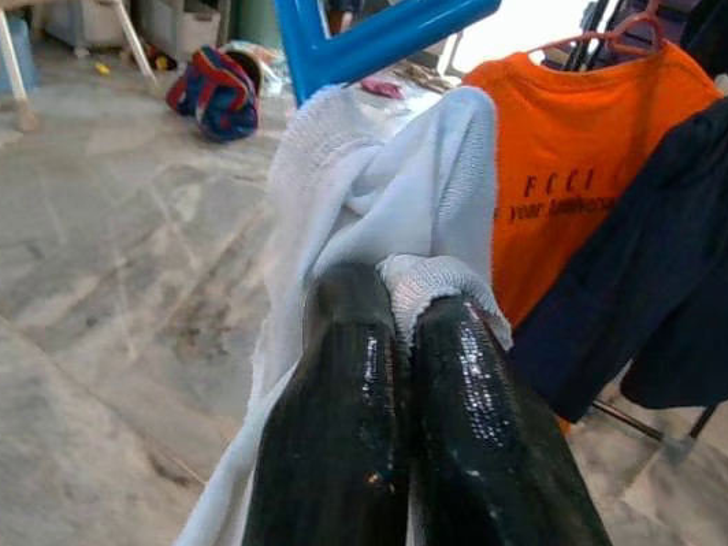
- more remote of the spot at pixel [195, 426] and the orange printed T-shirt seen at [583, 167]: the spot at pixel [195, 426]
